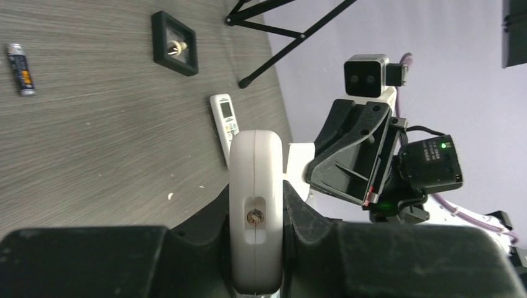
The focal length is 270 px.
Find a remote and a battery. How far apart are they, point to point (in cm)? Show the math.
Remote: at (220, 99), depth: about 45.3 cm
Battery: at (15, 52), depth: about 21.9 cm
Difference in the image plane: about 13.1 cm
Depth difference = 45.3 - 21.9 = 23.4 cm
Total distance = sqrt(difference in the image plane^2 + depth difference^2) = sqrt(13.1^2 + 23.4^2) = 26.8 cm
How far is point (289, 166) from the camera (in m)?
0.202
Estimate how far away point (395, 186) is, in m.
0.331
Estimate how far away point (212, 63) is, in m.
0.484
